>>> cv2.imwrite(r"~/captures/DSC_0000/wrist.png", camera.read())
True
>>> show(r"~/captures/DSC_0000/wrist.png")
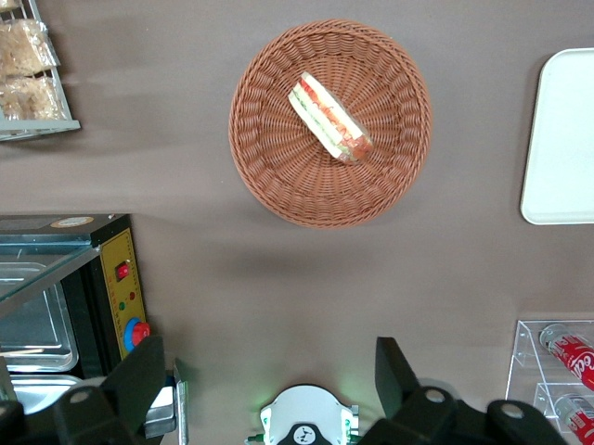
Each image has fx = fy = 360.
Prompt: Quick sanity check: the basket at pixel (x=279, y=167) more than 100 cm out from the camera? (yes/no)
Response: No.

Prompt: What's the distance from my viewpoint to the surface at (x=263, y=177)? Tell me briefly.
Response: Close to 57.4 cm.

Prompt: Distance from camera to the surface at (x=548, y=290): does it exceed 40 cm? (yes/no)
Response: Yes.

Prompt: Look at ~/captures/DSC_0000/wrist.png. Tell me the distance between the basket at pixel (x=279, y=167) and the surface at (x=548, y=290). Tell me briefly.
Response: It comes to 52.8 cm.

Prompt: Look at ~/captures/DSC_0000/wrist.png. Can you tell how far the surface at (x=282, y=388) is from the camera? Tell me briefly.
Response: 73.2 cm, roughly.

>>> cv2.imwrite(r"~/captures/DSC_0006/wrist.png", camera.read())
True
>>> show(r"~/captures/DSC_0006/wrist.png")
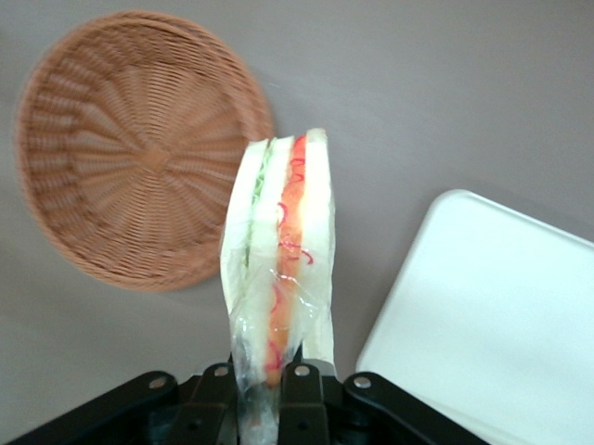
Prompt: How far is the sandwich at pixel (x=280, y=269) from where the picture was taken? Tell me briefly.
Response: 13.9 cm or so.

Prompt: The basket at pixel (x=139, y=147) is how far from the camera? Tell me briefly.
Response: It's about 42.4 cm away.

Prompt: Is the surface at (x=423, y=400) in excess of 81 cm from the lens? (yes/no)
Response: No.

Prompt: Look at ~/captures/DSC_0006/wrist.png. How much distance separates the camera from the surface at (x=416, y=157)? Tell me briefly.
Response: The surface at (x=416, y=157) sits about 41.1 cm away.

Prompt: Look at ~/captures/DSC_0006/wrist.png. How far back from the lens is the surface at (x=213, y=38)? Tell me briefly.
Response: The surface at (x=213, y=38) sits about 35.7 cm away.

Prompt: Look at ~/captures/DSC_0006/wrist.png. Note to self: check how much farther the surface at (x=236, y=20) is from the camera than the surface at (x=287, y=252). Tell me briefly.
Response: 26.7 cm behind.

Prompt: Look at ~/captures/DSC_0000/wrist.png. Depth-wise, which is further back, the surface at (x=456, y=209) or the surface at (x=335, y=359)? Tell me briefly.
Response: It's the surface at (x=335, y=359).

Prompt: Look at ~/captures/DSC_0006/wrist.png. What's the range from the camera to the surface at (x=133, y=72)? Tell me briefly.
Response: 41.3 cm.

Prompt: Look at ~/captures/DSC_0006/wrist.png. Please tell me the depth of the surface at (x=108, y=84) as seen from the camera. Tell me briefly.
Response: The surface at (x=108, y=84) sits about 41.8 cm away.

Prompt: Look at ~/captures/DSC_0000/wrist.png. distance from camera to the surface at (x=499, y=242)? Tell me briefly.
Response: That's 61.9 cm.

